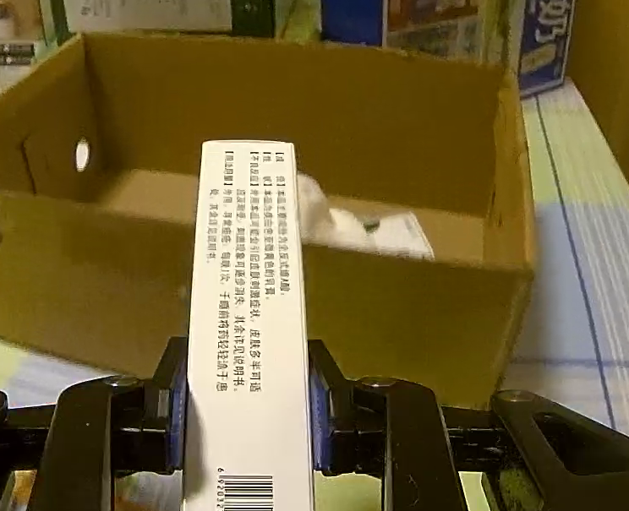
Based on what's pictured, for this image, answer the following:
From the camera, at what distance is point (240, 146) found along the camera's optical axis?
15.8cm

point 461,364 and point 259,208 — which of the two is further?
point 461,364

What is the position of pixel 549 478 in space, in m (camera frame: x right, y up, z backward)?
(0.029, -0.027, -0.070)

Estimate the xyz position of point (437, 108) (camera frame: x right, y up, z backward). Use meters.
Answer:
(0.089, 0.103, -0.437)

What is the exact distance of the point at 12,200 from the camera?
0.29m

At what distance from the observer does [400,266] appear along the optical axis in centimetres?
26.2

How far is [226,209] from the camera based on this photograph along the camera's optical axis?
0.14m

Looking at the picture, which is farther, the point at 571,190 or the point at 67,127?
the point at 571,190

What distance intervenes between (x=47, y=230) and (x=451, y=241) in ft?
0.96

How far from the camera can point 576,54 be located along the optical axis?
0.70m

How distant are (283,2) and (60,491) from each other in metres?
0.51

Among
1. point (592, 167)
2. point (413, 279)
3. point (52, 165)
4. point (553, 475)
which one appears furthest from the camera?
point (592, 167)

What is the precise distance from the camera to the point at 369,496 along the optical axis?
299 mm

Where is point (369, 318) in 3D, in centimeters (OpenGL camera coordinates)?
(2.5, -2.8, -28.5)

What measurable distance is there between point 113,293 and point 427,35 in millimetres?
366

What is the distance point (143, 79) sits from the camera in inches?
18.69

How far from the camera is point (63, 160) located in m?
0.46

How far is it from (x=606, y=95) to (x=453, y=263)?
0.61 meters

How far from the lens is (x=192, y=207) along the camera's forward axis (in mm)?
497

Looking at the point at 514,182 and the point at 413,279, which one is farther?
the point at 514,182

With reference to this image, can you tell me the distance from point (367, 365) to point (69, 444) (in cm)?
24.1

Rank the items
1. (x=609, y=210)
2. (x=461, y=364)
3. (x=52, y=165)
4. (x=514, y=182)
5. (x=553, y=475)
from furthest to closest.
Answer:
(x=609, y=210) → (x=52, y=165) → (x=514, y=182) → (x=461, y=364) → (x=553, y=475)

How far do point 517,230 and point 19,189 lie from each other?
0.33m
